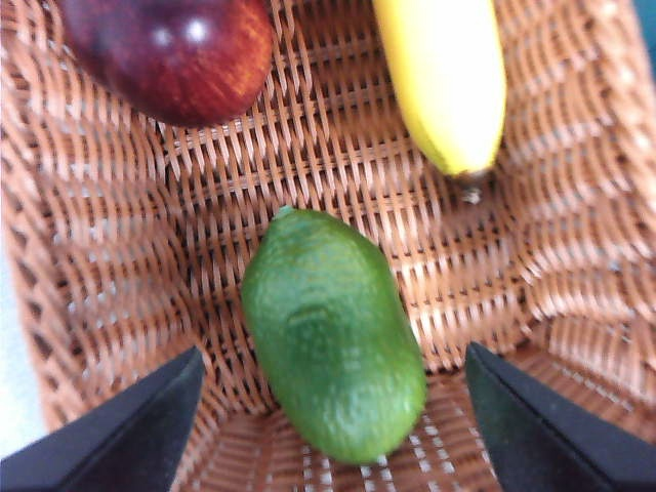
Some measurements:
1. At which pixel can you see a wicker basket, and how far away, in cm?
(574, 257), 16.3 centimeters
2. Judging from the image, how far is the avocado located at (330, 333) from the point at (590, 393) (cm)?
9.2 centimeters.
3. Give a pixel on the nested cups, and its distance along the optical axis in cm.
No nested cups in view, so I can't say.
